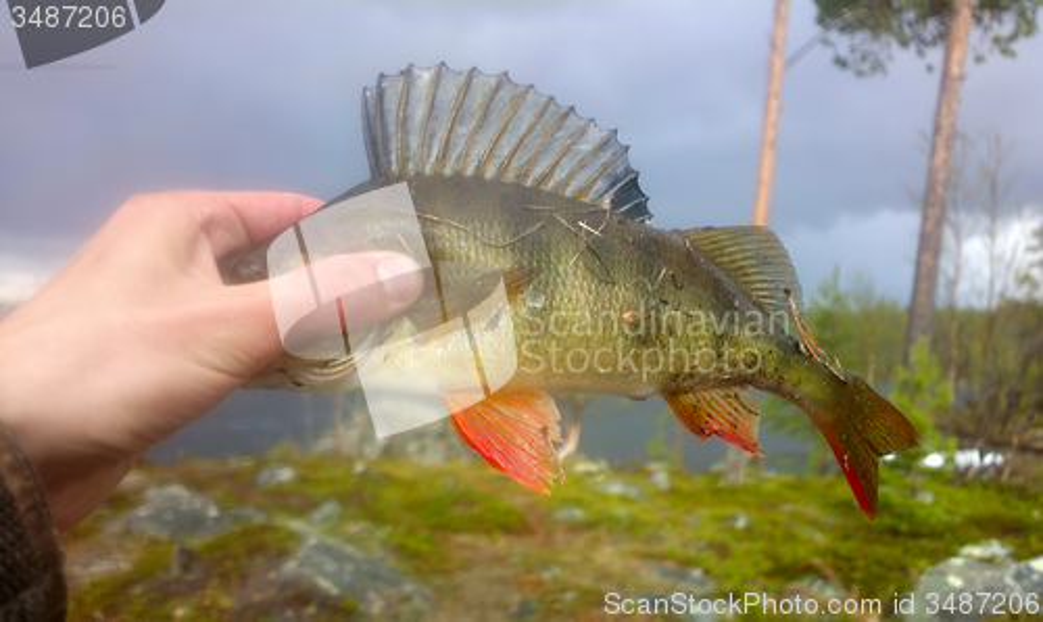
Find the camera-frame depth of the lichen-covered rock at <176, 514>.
1650 mm
